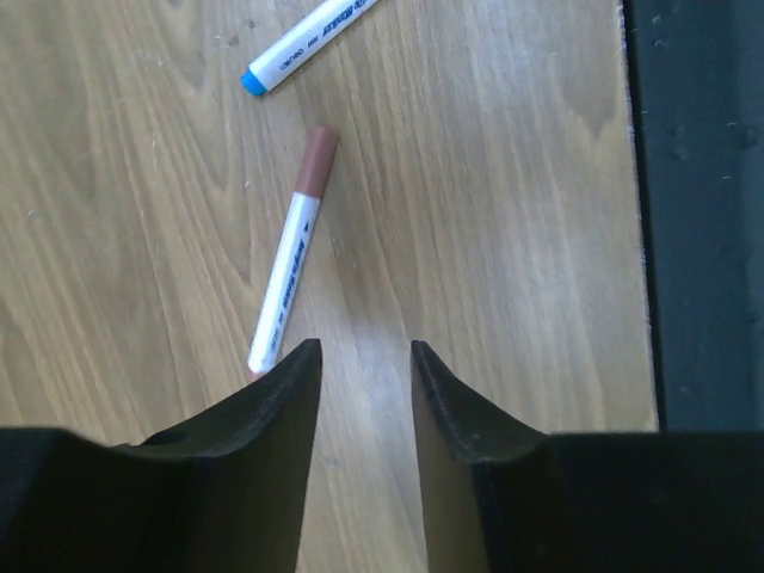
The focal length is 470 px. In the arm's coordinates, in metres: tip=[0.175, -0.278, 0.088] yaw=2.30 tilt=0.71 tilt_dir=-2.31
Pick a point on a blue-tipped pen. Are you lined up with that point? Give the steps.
Blue-tipped pen: at (305, 42)
Going straight down, the gripper lands at: (386, 305)
Offset right in the picture ~ -0.033 m
Offset up in the picture ~ 0.114 m
Picture right, in the arm's axes = (cos(yaw), sin(yaw)) = (cos(2.30), sin(2.30)) = (-0.666, 0.746)
Picture up, in the arm's axes = (-sin(yaw), cos(yaw)) = (-0.746, -0.666)
Move = offset right * picture right + offset up * picture up = -0.033 * (-0.666, 0.746) + 0.114 * (-0.746, -0.666) = (-0.063, -0.101) m
Goal = tip + move = (0.175, -0.278) + (-0.063, -0.101) = (0.112, -0.379) m
Distance to move = sqrt((-0.063)**2 + (-0.101)**2) = 0.119 m
Lined up (within 0.02 m)? 0.119 >= 0.02, so no
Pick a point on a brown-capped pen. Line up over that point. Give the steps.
Brown-capped pen: at (293, 269)
Going straight down, the gripper lands at: (386, 305)
Offset right in the picture ~ -0.041 m
Offset up in the picture ~ 0.018 m
Picture right, in the arm's axes = (cos(yaw), sin(yaw)) = (cos(2.30), sin(2.30)) = (-0.666, 0.746)
Picture up, in the arm's axes = (-sin(yaw), cos(yaw)) = (-0.746, -0.666)
Move = offset right * picture right + offset up * picture up = -0.041 * (-0.666, 0.746) + 0.018 * (-0.746, -0.666) = (0.014, -0.043) m
Goal = tip + move = (0.175, -0.278) + (0.014, -0.043) = (0.189, -0.321) m
Distance to move = sqrt(0.014**2 + (-0.043)**2) = 0.045 m
Lined up before the move (within 0.02 m)? 0.045 >= 0.02, so no
